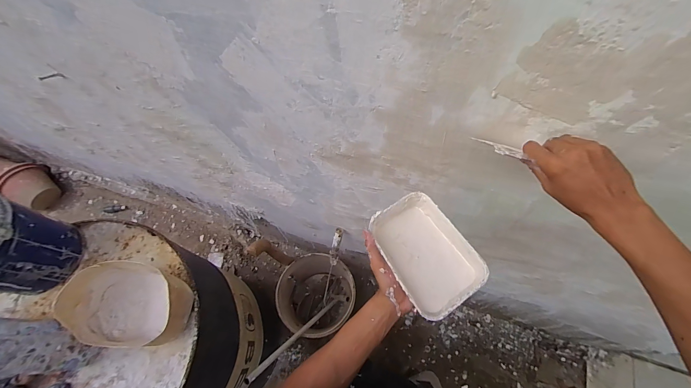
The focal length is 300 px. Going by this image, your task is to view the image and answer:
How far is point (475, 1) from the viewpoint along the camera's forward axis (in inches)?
12.58

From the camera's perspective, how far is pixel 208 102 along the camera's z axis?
0.681 metres

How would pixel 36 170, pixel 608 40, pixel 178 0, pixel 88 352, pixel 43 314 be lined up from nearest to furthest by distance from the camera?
1. pixel 608 40
2. pixel 178 0
3. pixel 88 352
4. pixel 43 314
5. pixel 36 170

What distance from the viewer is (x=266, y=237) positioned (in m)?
1.673

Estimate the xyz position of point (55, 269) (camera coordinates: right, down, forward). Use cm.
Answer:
(-66.0, 17.1, 67.9)

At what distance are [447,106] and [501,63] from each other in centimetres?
9.7

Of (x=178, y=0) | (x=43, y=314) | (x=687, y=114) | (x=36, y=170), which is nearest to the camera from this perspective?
(x=687, y=114)

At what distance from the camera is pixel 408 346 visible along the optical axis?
1.487 meters

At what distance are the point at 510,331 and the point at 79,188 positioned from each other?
2.682 m

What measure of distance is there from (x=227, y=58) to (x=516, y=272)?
3.249 ft

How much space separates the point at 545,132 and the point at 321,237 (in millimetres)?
987

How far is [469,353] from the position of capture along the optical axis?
58.23 inches

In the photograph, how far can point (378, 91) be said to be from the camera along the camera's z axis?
47.4 cm

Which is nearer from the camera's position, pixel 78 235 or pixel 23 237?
pixel 23 237

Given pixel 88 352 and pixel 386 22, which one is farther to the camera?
pixel 88 352

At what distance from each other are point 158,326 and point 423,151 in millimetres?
686

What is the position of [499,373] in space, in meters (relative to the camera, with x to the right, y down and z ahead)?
(0.743, 0.866, 1.440)

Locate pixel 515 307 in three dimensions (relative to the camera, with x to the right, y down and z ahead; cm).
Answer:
(73.9, 49.4, 130.1)

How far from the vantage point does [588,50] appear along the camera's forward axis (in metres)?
0.324

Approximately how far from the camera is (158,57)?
598mm

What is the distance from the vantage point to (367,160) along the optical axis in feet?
2.184

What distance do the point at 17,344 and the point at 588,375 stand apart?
2040mm
